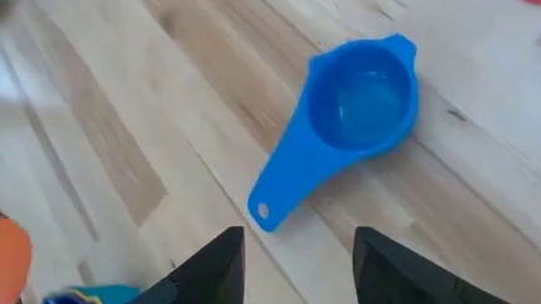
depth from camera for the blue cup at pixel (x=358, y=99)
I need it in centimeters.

About 25.7 cm

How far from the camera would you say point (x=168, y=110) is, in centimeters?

About 34.6 cm

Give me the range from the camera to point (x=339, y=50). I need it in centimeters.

About 23.8 cm

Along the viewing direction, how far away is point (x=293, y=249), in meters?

About 0.269 m

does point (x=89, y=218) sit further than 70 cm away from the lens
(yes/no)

No

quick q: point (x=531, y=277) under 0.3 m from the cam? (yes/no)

Yes

